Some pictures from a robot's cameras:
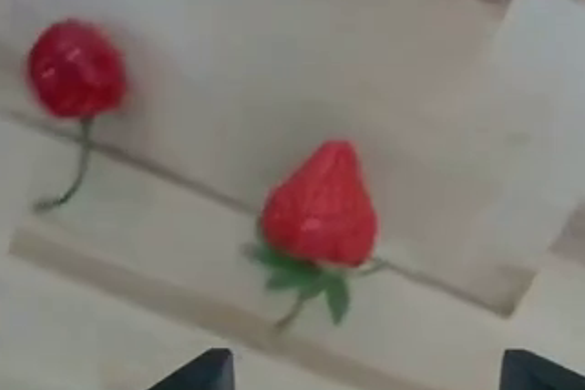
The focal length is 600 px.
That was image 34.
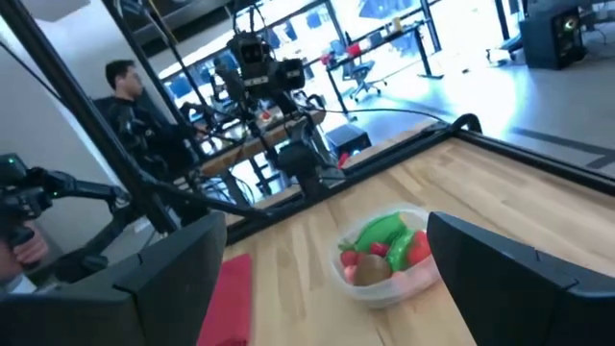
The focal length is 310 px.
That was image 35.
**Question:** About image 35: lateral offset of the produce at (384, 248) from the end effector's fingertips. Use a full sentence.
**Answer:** The left/right displacement of the produce at (384, 248) relative to the tool tip is 10.3 centimeters to the right.

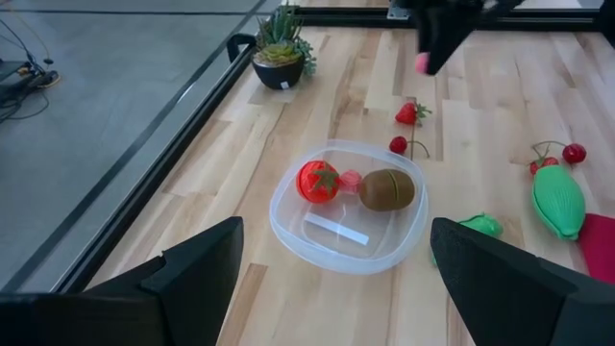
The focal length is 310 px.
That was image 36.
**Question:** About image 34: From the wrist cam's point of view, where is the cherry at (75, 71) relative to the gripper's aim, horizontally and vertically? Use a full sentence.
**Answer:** The in-plane displacement between the gripper axis and the cherry at (75, 71) amounts to 7.4 centimeters to the left and 5.2 centimeters up.

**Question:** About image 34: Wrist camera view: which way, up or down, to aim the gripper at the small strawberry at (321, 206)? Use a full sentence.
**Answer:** For pointing at the small strawberry at (321, 206), the required shift in the wrist image is up.

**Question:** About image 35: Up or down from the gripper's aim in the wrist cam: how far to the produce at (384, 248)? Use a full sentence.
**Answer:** The up/down offset of the produce at (384, 248) from the tool axis, in the gripper frame, is 21.0 centimeters down.

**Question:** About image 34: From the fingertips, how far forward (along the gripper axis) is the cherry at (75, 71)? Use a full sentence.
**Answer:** Ignoring sideways offset, the cherry at (75, 71) is ahead of the fingertips along the approach axis by 6.1 centimeters.

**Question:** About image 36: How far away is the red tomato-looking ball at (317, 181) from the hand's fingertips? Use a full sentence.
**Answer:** From the fingertips, the distance to the red tomato-looking ball at (317, 181) comes to 27.2 centimeters.

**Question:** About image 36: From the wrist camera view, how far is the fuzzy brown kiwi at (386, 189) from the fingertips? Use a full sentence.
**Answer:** The fuzzy brown kiwi at (386, 189) lies roughly 26.9 centimeters from the fingertips.

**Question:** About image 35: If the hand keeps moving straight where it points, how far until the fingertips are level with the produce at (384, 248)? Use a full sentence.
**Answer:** Moving straight along its axis, the tool tip reaches the level of the produce at (384, 248) after 29.7 centimeters.

